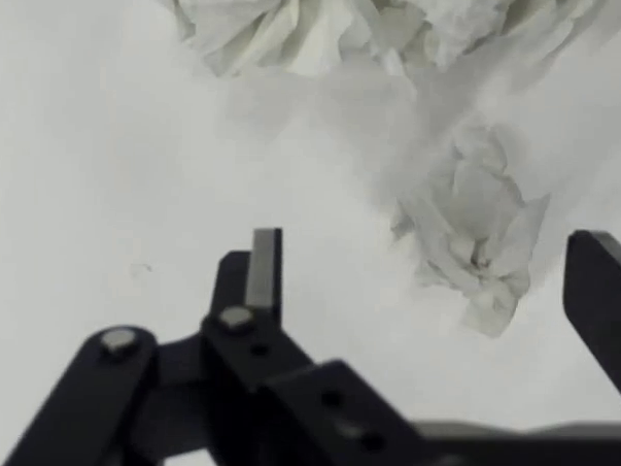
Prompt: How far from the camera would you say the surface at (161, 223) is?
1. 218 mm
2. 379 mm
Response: 1

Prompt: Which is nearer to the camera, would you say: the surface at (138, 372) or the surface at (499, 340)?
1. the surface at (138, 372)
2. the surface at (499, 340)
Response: 1

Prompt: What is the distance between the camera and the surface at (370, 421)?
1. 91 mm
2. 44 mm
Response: 1

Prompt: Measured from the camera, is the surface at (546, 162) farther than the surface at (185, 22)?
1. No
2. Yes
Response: 2

